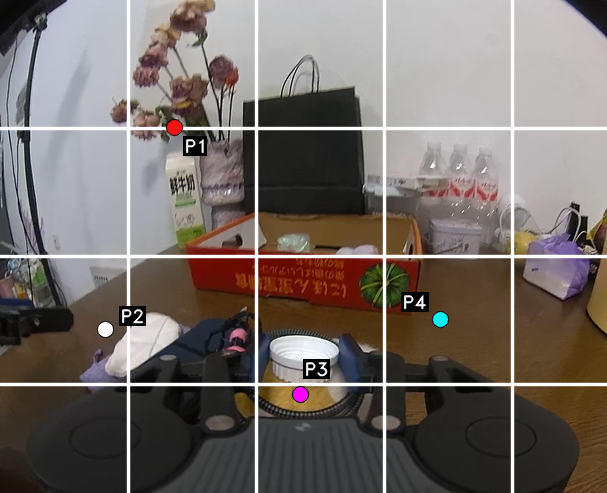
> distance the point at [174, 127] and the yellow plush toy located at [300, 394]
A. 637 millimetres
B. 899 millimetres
A
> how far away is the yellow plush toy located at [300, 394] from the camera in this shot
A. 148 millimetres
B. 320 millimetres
A
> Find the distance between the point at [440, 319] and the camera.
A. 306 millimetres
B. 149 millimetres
A
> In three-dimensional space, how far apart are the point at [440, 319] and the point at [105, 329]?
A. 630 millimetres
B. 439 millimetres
B
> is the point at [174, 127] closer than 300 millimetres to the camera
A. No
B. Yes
A
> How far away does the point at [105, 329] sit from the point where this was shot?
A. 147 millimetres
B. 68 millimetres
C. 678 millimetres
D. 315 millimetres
D
